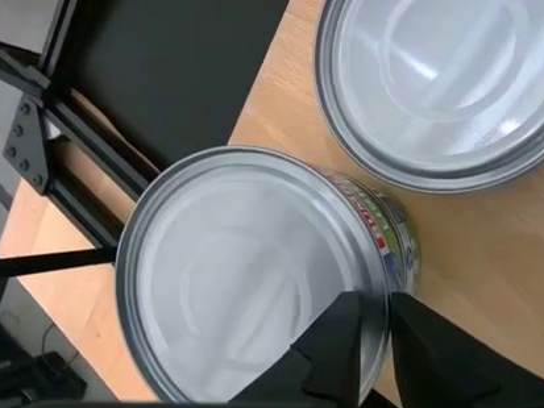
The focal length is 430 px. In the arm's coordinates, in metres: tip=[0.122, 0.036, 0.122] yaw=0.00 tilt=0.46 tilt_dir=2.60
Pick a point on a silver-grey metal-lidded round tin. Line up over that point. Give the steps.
Silver-grey metal-lidded round tin: pixel (462, 80)
Going straight down, the gripper lands at: (434, 260)
Error right in the picture ≈ 0.018 m
Error up in the picture ≈ 0.063 m
Picture right, in the arm's axes = (cos(yaw), sin(yaw)) = (cos(0.00), sin(0.00)) = (1.000, 0.000)
Picture up, in the arm's axes = (-sin(yaw), cos(yaw)) = (0.000, 1.000)
Move = error right * picture right + error up * picture up = 0.018 * (1.000, 0.000) + 0.063 * (0.000, 1.000) = (0.018, 0.063) m
New position = tip + move = (0.122, 0.036) + (0.018, 0.063) = (0.140, 0.099) m
Distance to move = sqrt(0.018^2 + 0.063^2) = 0.066 m
Lined up already (within 0.02 m)? 0.066 >= 0.02, so no
